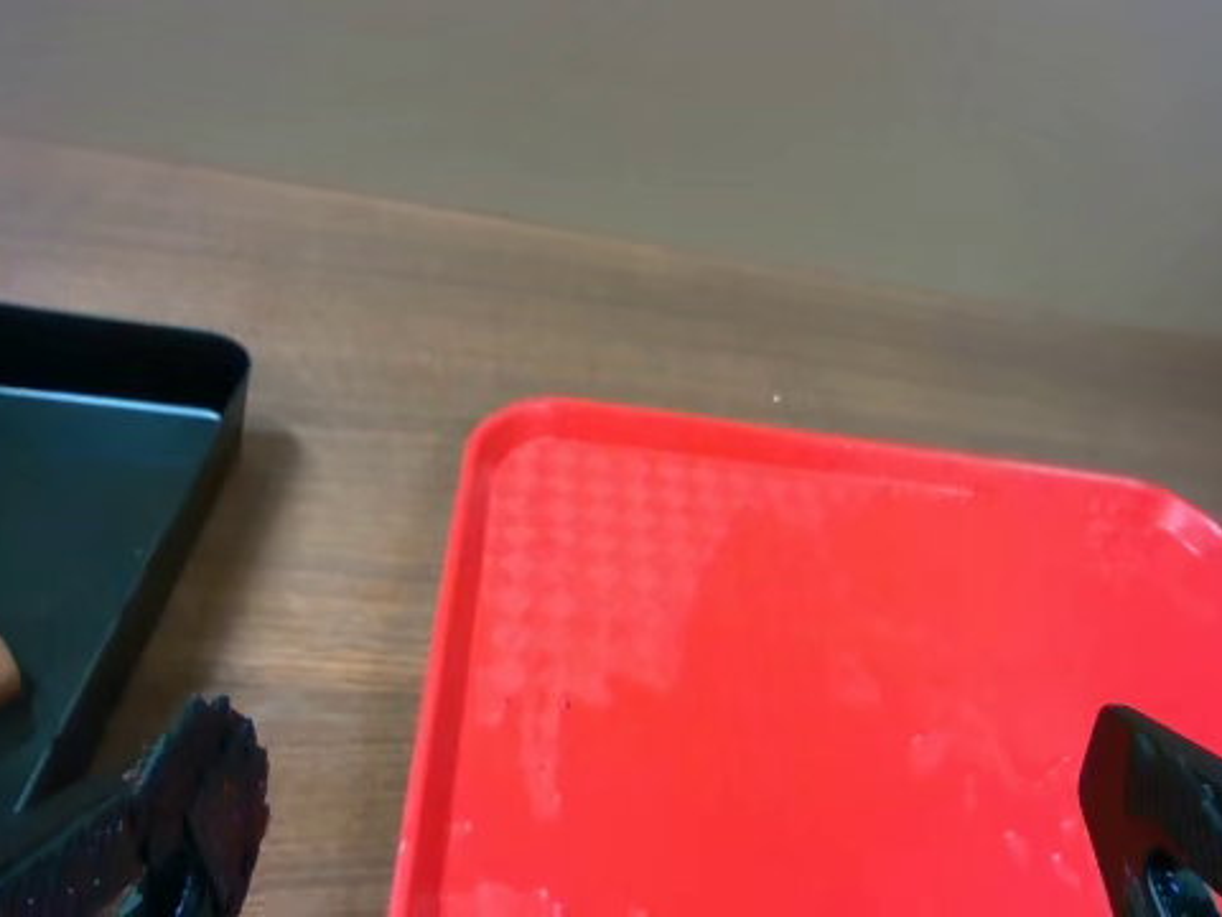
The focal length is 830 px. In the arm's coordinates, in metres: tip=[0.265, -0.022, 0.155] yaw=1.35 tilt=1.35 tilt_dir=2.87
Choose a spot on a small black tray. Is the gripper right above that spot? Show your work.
Small black tray: pixel (52, 421)
Where the gripper would land: below the image
Offset right in the image ≈ -0.220 m
Offset up in the image ≈ 0.213 m
Image right, in the arm's axes = (cos(yaw), sin(yaw)) = (cos(1.35), sin(1.35)) = (0.219, 0.976)
Image up, in the arm's axes = (-sin(yaw), cos(yaw)) = (-0.976, 0.219)
Move = offset right × image right + offset up × image up = -0.220 × (0.219, 0.976) + 0.213 × (-0.976, 0.219) = (-0.256, -0.168) m
Goal = tip + move = (0.265, -0.022) + (-0.256, -0.168) = (0.009, -0.190) m
Length of the move = √((-0.256)² + (-0.168)²) = 0.306 m
Lined up (within 0.02 m)? 0.306 ≥ 0.02, so no
